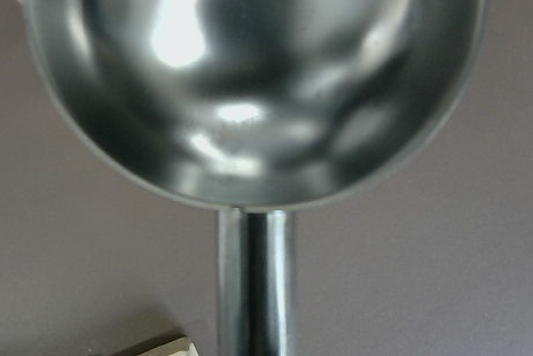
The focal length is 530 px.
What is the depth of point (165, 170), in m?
0.121
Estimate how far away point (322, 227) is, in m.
0.299
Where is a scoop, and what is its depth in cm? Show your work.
Pixel: (253, 35)
Opposite edges: (69, 118), (444, 118)
Span in pixels = 444 - 69 = 375 px
True span ≈ 8.9 cm
Distance = focal length · true span / span in pixels = 530 · 8.9 / 375 = 12.6 cm
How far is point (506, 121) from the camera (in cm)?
29.0
